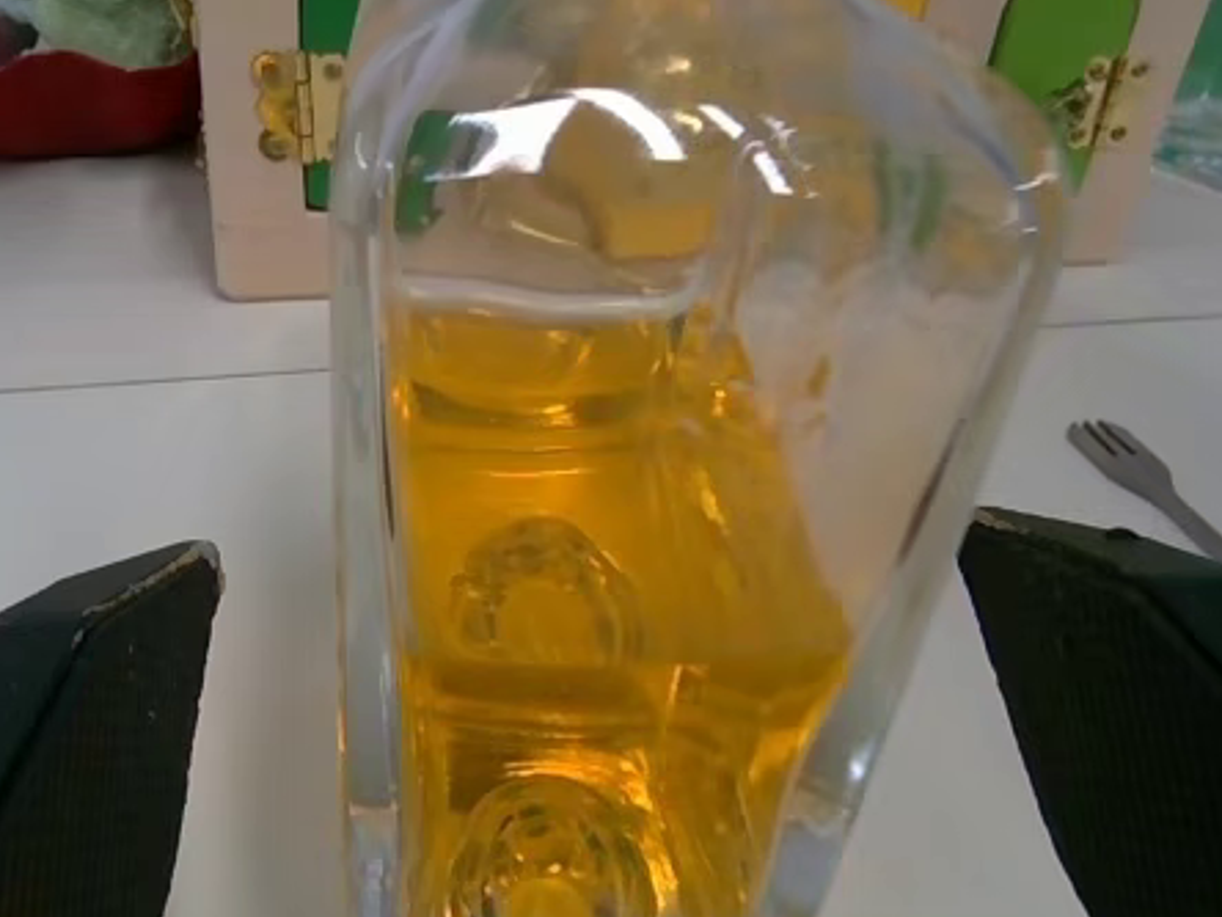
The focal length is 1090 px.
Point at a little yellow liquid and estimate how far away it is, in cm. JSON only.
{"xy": [628, 643], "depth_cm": 9.8}
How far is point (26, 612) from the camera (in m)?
0.078
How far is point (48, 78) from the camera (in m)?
0.357
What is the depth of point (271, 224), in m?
0.295
